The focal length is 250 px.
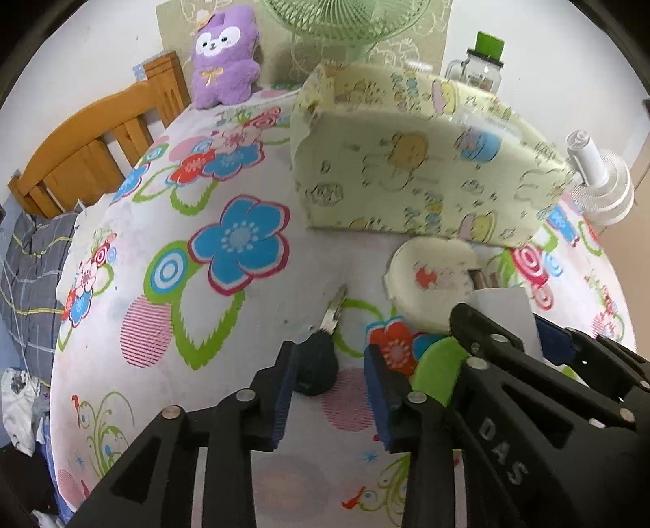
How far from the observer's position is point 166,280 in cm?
17.0

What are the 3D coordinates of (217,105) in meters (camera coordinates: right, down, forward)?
(-0.211, -0.341, 0.351)

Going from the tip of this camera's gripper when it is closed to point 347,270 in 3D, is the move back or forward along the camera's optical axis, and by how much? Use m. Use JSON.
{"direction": "forward", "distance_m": 0.042}

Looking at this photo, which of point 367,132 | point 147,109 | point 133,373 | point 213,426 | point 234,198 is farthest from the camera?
point 147,109

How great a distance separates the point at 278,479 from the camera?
0.355 feet

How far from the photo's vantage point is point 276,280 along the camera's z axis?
0.554 ft

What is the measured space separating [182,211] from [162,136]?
25.3 centimetres

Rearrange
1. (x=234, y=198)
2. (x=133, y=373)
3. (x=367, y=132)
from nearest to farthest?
(x=367, y=132), (x=133, y=373), (x=234, y=198)

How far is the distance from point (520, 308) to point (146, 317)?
24.9 cm

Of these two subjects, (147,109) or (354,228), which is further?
(147,109)

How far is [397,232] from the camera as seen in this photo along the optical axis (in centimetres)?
18.0

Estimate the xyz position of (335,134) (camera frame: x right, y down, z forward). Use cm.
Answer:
(0.4, -7.5, 11.0)

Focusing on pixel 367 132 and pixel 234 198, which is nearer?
pixel 367 132

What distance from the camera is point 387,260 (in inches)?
6.94

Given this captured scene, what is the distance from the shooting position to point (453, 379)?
5.04 inches

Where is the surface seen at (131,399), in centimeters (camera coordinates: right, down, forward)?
(-14.1, 8.3, 12.3)

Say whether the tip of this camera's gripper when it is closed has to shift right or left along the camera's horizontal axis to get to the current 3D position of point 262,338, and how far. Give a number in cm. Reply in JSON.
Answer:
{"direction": "left", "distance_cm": 4.1}

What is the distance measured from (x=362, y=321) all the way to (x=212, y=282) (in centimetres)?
10.9

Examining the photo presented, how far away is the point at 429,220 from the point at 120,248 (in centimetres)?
28.4

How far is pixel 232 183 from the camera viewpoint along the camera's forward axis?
22.1 cm

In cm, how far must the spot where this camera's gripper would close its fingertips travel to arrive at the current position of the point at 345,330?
2.5

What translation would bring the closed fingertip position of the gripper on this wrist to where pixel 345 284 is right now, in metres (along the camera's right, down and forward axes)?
(0.012, -0.034, 0.037)

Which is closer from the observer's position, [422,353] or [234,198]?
[422,353]

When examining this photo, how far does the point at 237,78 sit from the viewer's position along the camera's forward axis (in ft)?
0.99

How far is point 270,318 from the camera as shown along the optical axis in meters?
0.16

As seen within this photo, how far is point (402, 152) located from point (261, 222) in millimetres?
124

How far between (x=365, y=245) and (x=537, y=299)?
16.1 centimetres
